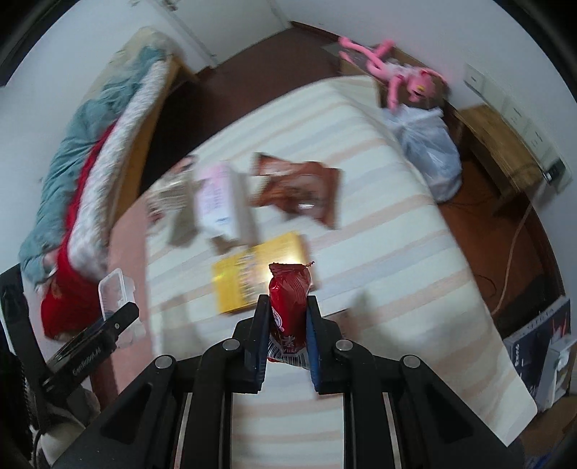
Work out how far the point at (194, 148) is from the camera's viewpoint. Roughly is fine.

1161 millimetres.

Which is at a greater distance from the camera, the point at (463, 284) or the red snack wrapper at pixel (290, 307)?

I think the point at (463, 284).

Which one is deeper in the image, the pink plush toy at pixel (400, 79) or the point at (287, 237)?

I think the pink plush toy at pixel (400, 79).

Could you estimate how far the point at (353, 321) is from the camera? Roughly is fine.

173 millimetres, roughly.

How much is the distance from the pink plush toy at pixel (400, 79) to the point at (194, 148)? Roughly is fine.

1136 millimetres or so.

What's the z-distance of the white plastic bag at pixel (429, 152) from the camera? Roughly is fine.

It's about 513 millimetres away.

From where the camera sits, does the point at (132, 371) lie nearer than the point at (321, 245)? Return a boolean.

False

